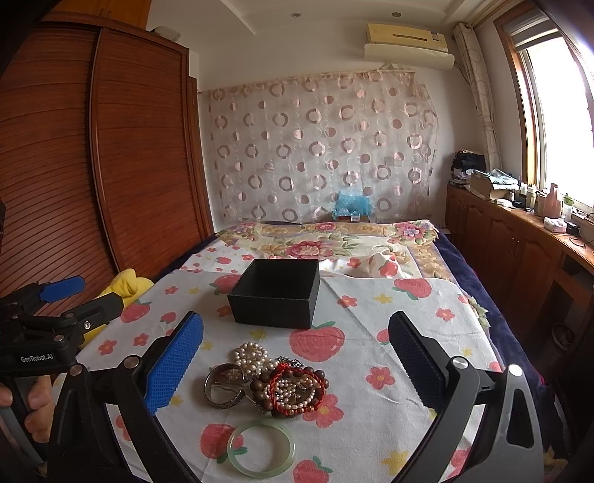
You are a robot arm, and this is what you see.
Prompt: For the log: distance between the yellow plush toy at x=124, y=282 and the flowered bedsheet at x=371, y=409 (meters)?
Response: around 0.740 m

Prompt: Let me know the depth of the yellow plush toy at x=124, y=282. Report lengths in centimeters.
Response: around 57.7 cm

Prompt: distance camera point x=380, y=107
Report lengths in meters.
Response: around 1.692 m

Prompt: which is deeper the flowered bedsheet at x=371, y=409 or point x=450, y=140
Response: point x=450, y=140

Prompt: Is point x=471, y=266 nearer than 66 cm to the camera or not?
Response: no

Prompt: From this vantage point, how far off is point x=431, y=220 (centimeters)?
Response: around 200.0 cm

